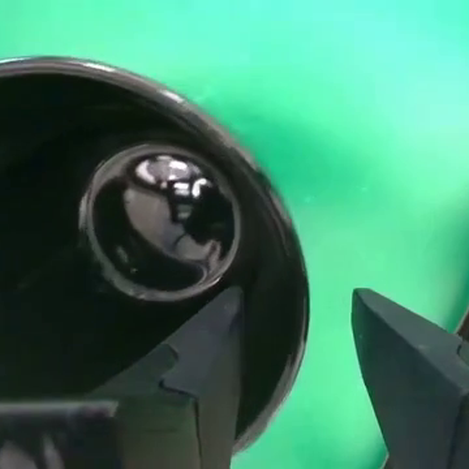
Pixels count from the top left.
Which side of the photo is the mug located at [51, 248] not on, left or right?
right
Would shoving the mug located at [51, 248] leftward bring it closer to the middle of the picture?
no
